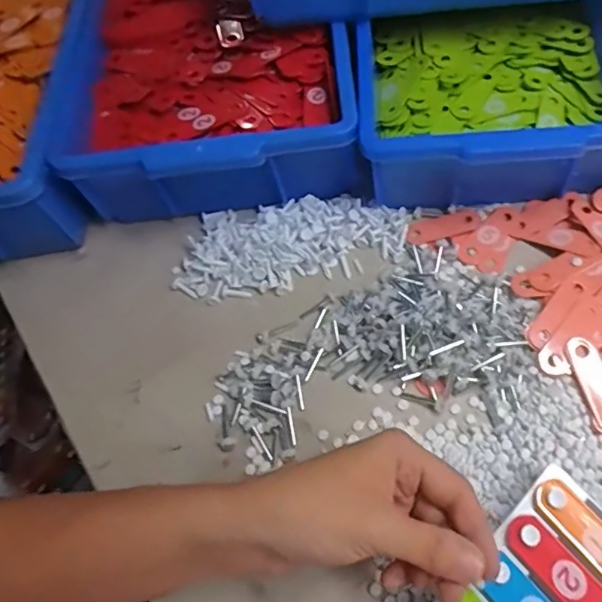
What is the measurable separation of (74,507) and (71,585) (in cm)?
3.8

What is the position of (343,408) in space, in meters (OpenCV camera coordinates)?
(0.034, 0.077, 0.407)

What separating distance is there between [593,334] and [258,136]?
0.293m

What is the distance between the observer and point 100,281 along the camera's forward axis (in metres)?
0.492

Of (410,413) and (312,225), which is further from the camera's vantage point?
(312,225)

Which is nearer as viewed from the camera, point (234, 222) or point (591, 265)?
point (591, 265)

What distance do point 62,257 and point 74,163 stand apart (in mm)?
102

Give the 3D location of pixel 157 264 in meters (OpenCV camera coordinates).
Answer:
(-0.120, -0.035, 0.489)

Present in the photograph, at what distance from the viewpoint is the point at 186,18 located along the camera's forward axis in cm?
50.7

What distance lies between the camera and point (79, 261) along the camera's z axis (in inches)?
19.83

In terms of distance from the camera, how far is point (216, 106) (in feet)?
1.602

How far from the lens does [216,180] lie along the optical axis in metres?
0.446

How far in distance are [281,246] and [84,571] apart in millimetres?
255

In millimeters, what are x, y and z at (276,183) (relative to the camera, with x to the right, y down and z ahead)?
(-18, -101, 460)

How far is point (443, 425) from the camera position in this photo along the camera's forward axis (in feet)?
1.269

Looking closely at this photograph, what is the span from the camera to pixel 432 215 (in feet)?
1.521

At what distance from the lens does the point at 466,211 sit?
45.7 cm

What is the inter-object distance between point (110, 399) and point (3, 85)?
0.304m

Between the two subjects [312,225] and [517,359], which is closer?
[517,359]

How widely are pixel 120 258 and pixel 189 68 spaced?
18.5cm

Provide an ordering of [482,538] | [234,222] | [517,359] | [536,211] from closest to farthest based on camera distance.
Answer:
[482,538] → [517,359] → [536,211] → [234,222]

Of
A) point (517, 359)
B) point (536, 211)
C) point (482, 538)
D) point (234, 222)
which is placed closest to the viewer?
point (482, 538)

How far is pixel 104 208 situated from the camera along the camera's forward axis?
1.624ft
